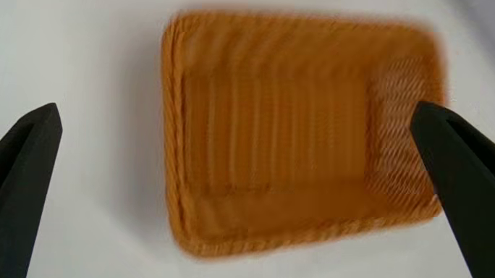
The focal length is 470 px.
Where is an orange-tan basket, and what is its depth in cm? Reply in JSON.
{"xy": [295, 130], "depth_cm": 50.9}
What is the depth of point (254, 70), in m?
0.481
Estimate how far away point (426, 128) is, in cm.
11.6
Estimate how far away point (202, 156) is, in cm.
46.3
